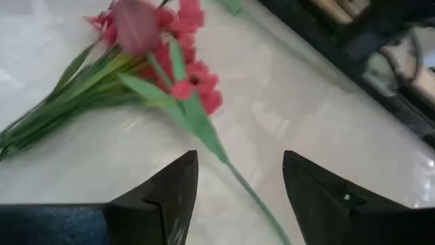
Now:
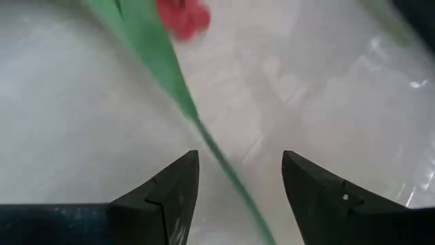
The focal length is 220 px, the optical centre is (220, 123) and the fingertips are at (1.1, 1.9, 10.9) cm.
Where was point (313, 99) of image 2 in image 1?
[294, 131]
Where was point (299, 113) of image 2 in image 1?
[286, 143]
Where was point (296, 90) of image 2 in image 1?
[280, 124]
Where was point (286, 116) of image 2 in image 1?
[276, 147]
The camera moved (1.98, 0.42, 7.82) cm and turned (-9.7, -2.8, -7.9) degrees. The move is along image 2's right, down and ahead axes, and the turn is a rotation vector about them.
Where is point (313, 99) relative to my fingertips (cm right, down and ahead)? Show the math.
In image 1: (294, 131)
Lens distortion: small
With the camera's turn undone = (294, 131) rotated by (9.7, 2.8, 7.9) degrees = (307, 105)
Disparity in x = 307 - 313 = -6 px, too small to triangulate
Depth by eye ≈ 17.4 cm
Right of the camera = (x - centre x) * depth / focal length = (313 - 220) * 17.4 / 220 = 7.4 cm
Down from the camera = (y - centre y) * depth / focal length = (99 - 123) * 17.4 / 220 = -1.9 cm
Offset = (right, down, depth) - fingertips = (7.4, -1.9, 17.4) - (1.1, 1.9, 10.9) = (6.3, -3.8, 6.5) cm
Between the fingers? no
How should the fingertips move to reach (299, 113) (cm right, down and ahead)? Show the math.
In image 1: (286, 143)
Lens distortion: small
With the camera's turn undone = (286, 143) rotated by (9.7, 2.8, 7.9) degrees = (297, 116)
Disparity in y = 116 - 113 = 3 px, too small to triangulate
Depth by eye ≈ 16.7 cm
Right of the camera = (x - centre x) * depth / focal length = (299 - 220) * 16.7 / 220 = 6.0 cm
Down from the camera = (y - centre y) * depth / focal length = (113 - 123) * 16.7 / 220 = -0.8 cm
Offset = (right, down, depth) - fingertips = (6.0, -0.8, 16.7) - (1.1, 1.9, 10.9) = (4.9, -2.7, 5.8) cm
Between the fingers? no
